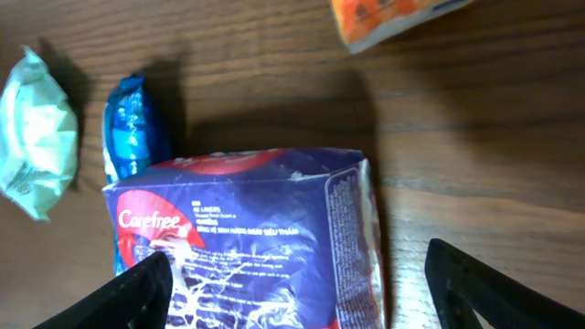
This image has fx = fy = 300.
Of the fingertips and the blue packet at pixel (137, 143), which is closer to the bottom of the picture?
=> The fingertips.
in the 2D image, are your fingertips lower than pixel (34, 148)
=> Yes.
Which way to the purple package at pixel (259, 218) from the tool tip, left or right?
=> Left.
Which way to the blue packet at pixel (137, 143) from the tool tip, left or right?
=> Left.
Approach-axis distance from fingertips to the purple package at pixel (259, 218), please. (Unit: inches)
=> Around 1.0 in.
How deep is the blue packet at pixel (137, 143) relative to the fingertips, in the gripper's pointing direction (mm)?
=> Around 89 mm.
